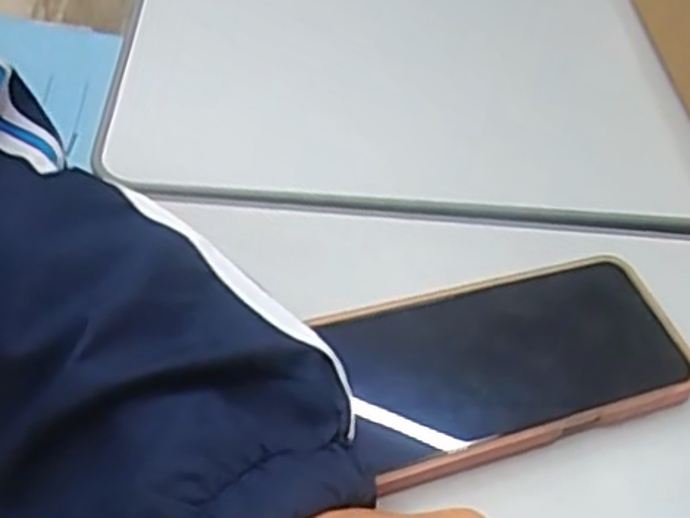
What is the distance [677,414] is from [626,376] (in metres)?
0.03

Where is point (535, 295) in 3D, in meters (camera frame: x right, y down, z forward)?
(0.086, 0.017, 0.376)

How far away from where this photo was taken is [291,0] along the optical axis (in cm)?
120.7

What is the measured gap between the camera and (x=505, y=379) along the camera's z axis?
34.2 centimetres

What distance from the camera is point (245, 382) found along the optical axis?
29.9cm

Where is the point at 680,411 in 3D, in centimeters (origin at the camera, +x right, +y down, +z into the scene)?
(14.6, 6.6, 35.0)

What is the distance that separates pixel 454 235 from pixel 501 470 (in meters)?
0.14

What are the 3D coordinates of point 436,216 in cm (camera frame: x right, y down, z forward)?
(4.7, -2.0, 42.5)

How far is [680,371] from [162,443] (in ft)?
0.70

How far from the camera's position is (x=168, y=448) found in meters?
0.27

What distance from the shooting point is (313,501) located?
0.26m

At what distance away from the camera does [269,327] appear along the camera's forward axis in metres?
0.33

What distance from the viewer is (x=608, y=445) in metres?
0.34

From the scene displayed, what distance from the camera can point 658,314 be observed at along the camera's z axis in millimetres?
375

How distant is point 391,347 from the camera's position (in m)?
0.35
